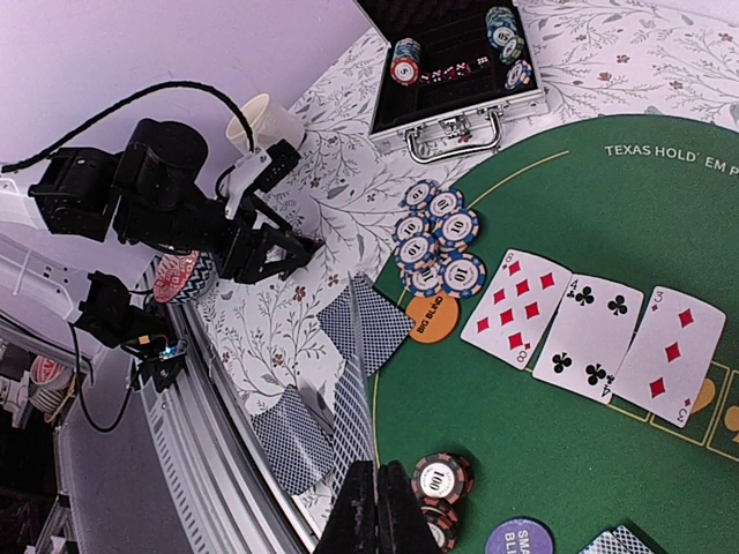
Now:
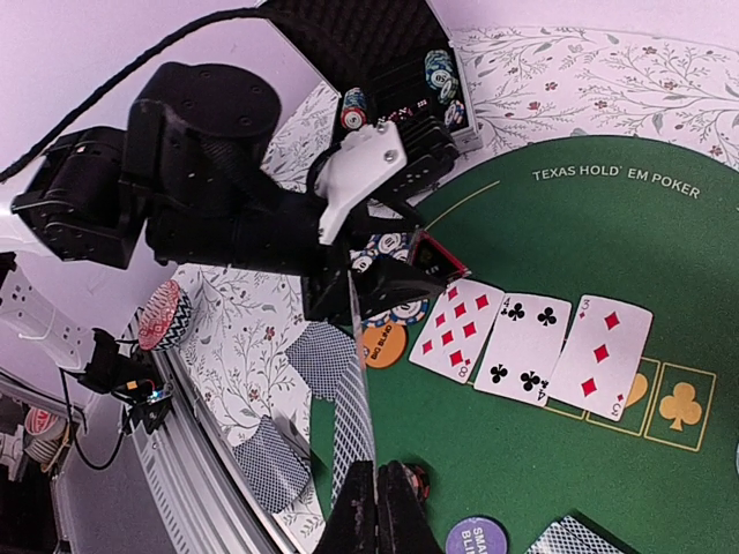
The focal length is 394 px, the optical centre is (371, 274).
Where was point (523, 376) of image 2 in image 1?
[588, 369]
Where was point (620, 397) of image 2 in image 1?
[687, 402]
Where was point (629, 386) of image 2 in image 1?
[697, 391]
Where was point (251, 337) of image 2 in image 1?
[278, 296]
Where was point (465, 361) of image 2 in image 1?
[525, 345]
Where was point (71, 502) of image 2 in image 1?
[72, 456]
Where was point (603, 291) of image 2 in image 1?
[677, 284]
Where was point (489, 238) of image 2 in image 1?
[555, 211]
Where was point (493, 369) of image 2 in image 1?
[556, 358]
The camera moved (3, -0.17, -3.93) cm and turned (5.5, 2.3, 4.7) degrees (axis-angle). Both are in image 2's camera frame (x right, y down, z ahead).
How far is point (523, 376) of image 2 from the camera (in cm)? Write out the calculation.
Match in image 1: (588, 369)
Lens distortion: too large to triangulate
Estimated depth ~ 27.3 cm
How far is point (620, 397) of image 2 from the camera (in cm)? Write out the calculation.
Match in image 1: (687, 402)
Lens distortion: too large to triangulate
Estimated depth ~ 22.7 cm
